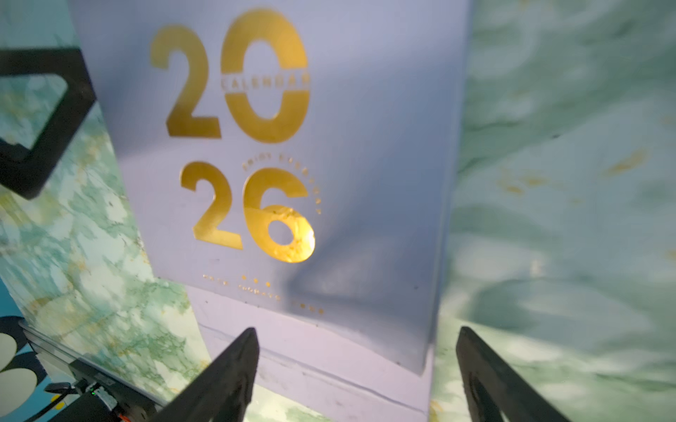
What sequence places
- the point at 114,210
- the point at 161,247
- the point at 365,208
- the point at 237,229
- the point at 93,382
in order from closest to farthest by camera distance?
1. the point at 365,208
2. the point at 237,229
3. the point at 161,247
4. the point at 114,210
5. the point at 93,382

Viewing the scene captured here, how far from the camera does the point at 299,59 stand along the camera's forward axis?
6.9 cm

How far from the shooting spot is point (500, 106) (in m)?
0.077

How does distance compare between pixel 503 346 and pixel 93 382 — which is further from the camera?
pixel 93 382

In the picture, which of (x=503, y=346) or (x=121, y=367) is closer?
(x=503, y=346)

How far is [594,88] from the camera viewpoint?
0.224 ft

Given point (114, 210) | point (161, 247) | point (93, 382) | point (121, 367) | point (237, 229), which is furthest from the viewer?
point (93, 382)

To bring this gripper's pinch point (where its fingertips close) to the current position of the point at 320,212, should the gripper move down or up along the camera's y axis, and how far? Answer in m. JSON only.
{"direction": "up", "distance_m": 0.049}

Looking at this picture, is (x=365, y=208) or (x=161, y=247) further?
(x=161, y=247)

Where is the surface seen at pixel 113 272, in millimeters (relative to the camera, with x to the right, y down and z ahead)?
(-221, 57, 219)

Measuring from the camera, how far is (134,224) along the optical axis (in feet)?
0.595

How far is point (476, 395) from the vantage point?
81mm

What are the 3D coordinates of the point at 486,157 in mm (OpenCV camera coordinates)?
(47, -16, 83)

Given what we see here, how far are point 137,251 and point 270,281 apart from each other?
0.165m

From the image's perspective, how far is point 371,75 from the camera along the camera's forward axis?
0.214 ft

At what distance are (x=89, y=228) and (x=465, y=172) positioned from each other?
0.302 meters

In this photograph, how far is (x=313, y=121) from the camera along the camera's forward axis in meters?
0.074

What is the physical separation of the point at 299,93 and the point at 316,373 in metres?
0.144

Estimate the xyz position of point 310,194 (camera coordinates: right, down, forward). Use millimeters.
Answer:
(-14, -4, 83)

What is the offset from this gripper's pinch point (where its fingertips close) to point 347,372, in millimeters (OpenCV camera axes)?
(-3, 35, 34)

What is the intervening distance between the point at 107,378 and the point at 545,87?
1.710 ft

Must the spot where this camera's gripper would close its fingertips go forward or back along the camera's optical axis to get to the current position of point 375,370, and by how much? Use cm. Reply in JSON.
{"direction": "forward", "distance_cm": 2.5}

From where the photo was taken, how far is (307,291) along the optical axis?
9.7 centimetres

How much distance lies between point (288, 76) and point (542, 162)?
0.280ft

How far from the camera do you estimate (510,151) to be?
0.262 ft

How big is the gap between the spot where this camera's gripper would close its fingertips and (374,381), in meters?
0.047

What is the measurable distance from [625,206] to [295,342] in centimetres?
15.3
